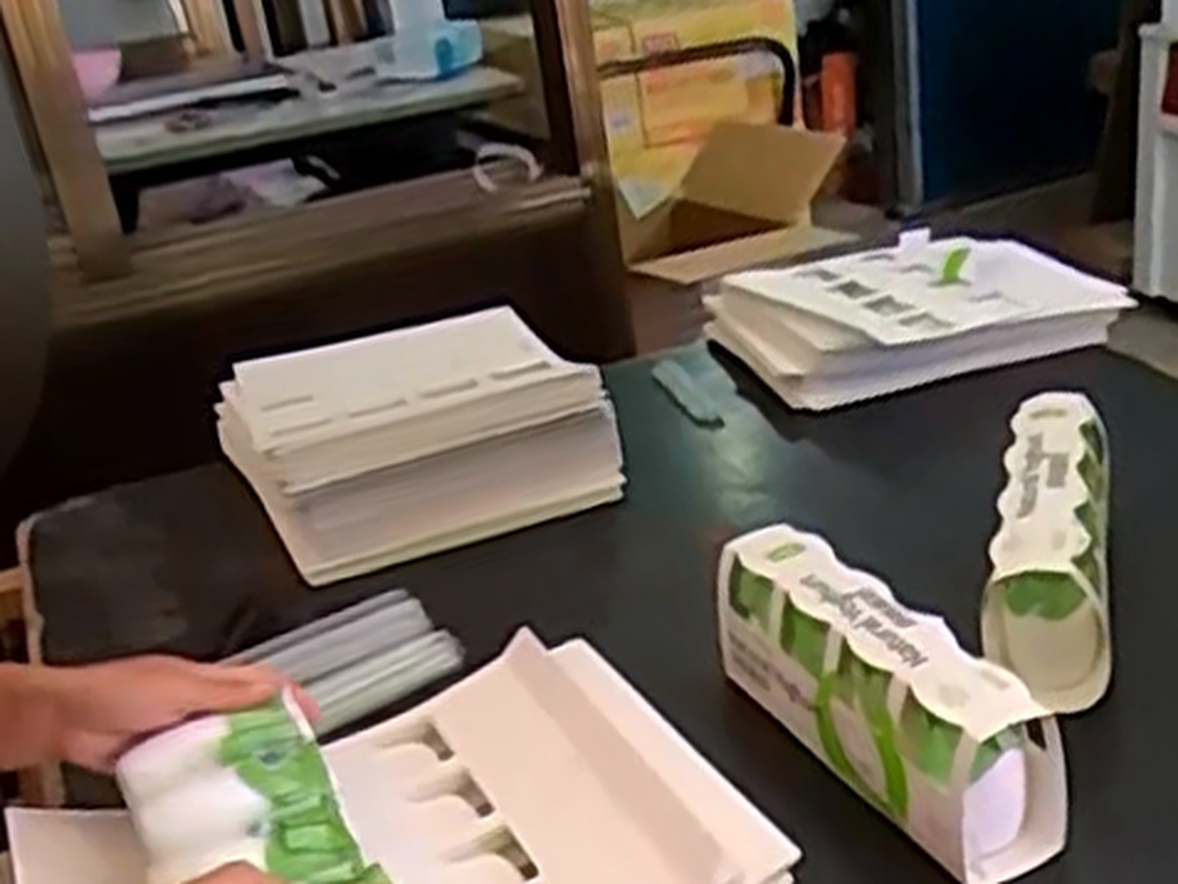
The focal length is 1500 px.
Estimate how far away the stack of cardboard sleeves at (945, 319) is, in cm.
149.6
